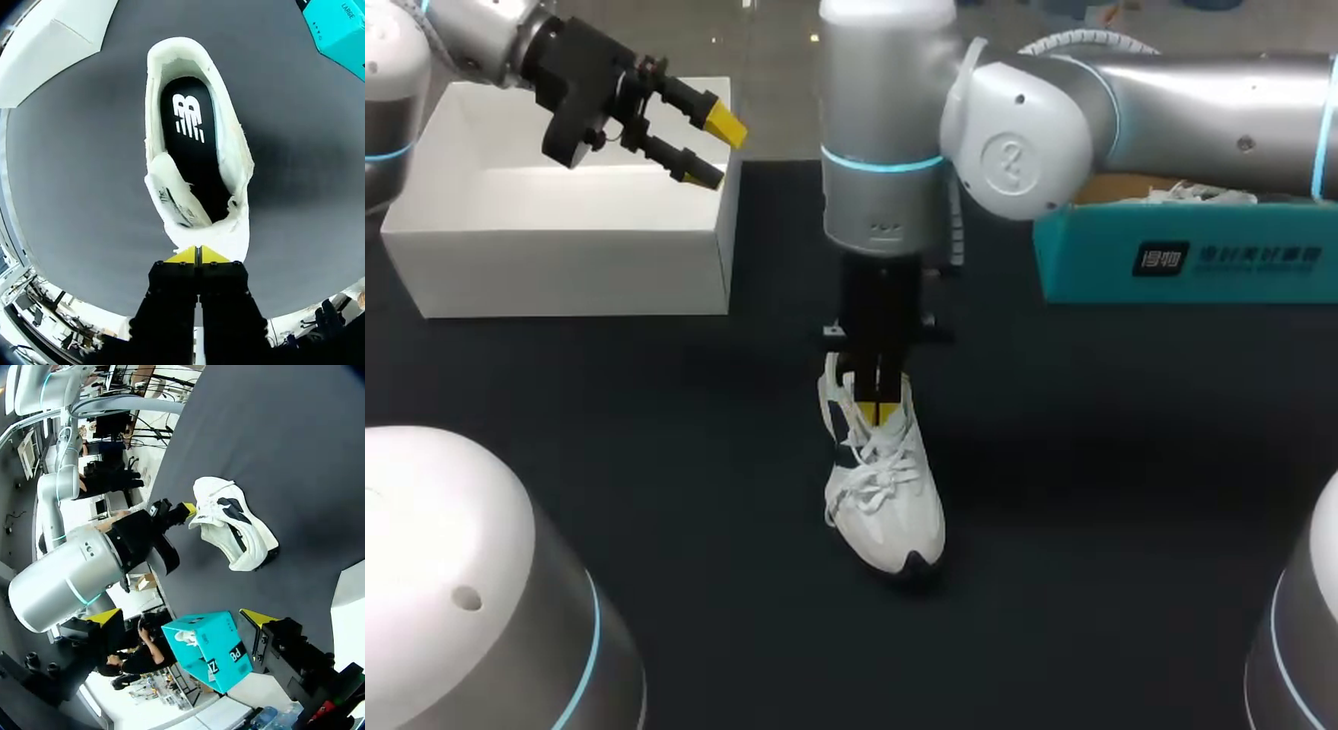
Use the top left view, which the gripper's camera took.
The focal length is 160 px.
**What depth does the camera see the white logo at x=195, y=112 at, in mm?**
164mm

**What depth does the camera see the spot at x=205, y=62 at, in mm?**
100mm

**What depth does the camera see the spot at x=192, y=268 at, in mm?**
77mm

**What depth does the camera see the spot at x=121, y=107 at, in mm?**
209mm

**What depth does the camera see the spot at x=80, y=107 at, in mm?**
216mm

